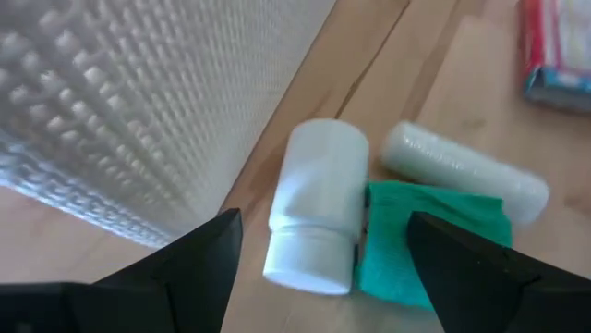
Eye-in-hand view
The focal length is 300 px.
The off-center distance of the white roll at (421, 155) from the gripper centerline is 5.4 cm to the right.
In the pointing direction, the distance still to close between the jaws and the white roll at (421, 155) is 5.3 cm.
